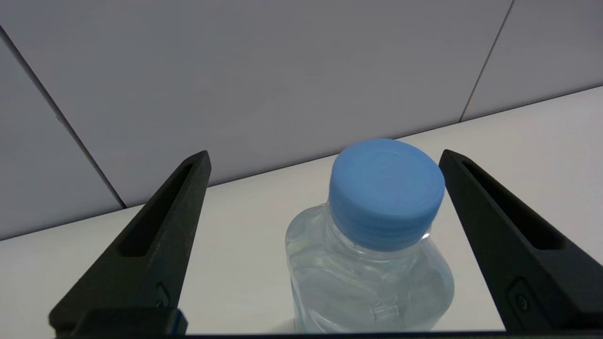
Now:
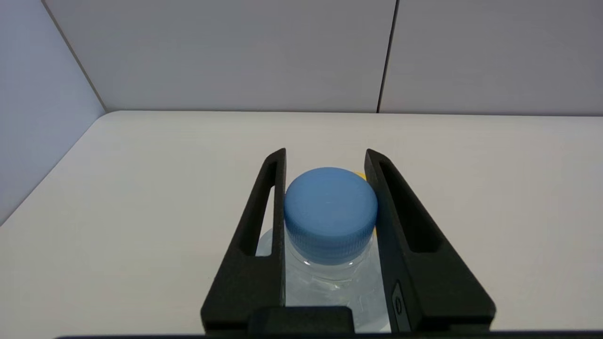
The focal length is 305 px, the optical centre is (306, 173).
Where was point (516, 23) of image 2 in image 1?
[243, 63]
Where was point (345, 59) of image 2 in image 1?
[7, 159]
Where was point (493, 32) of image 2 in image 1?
[220, 78]
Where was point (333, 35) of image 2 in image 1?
out of view
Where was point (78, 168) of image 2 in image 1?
out of view
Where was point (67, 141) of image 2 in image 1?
out of view
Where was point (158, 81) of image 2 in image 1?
out of view
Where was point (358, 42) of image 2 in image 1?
[8, 133]
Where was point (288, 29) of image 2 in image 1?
out of view
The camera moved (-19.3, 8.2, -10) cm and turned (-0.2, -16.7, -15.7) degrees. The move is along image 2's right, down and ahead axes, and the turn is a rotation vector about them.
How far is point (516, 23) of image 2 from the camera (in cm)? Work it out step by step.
Match in image 1: (243, 63)
Lens distortion: small
Corrected for the turn = (243, 63) rotated by (0.2, 16.7, 15.7) degrees = (364, 61)
Shift in x = 364 − 516 = -152 px
Pixels from centre = 364 − 306 = 58 px
Depth = (focal length × move right − pixels from centre × move ahead) / shift = (305 × (-19.3) − 58 × (-10)) / (-152) = (-5886.5 − (-580)) / (-152) = -5306.5 / (-152) = 34.9 cm
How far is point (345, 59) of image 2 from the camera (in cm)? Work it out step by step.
Match in image 1: (7, 159)
Lens distortion: small
Corrected for the turn = (7, 159) rotated by (0.2, 16.7, 15.7) degrees = (156, 106)
Shift in x = 156 − 345 = -189 px
Pixels from centre = 156 − 306 = -150 px
Depth = (focal length × move right − pixels from centre × move ahead) / shift = (305 × (-19.3) − (-150) × (-10)) / (-189) = (-5886.5 − 1500) / (-189) = -7386.5 / (-189) = 39.1 cm
